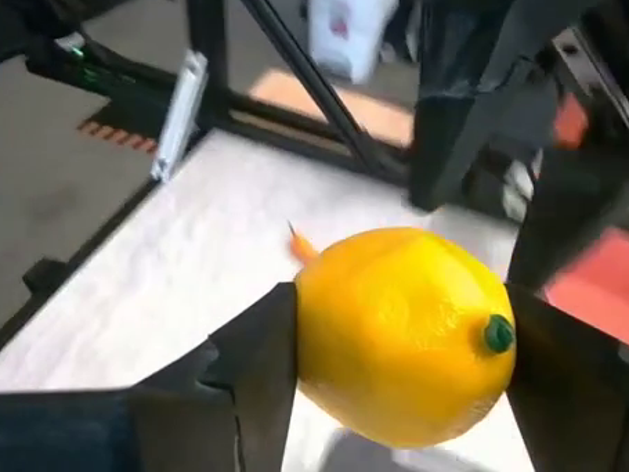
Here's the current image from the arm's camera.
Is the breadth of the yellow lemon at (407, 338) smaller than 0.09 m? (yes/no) yes
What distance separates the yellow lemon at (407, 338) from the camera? 8.3 cm
